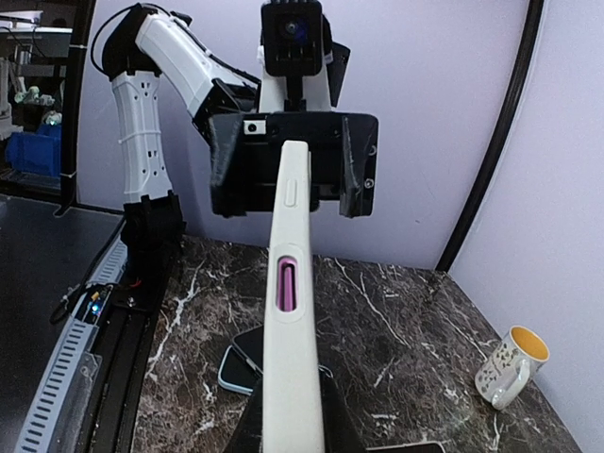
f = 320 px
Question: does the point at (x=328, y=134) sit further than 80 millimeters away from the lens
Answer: yes

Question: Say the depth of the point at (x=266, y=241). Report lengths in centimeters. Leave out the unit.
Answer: 76.2

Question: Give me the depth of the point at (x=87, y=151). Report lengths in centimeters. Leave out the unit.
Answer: 60.1

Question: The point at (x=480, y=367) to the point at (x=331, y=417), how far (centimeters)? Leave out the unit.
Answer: 55.5

